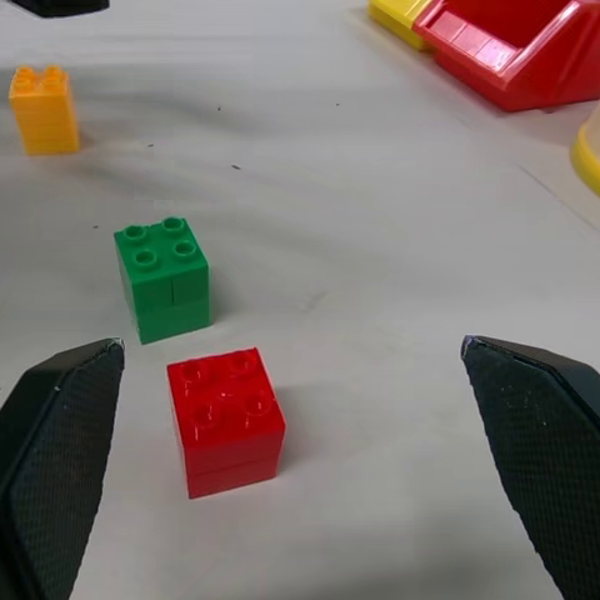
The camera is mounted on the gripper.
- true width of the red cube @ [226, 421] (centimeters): 3.1
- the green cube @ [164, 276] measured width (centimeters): 3.2
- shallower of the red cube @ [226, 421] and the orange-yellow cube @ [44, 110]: red cube
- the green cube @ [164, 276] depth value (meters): 0.183
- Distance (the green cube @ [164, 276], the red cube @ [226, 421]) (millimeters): 63
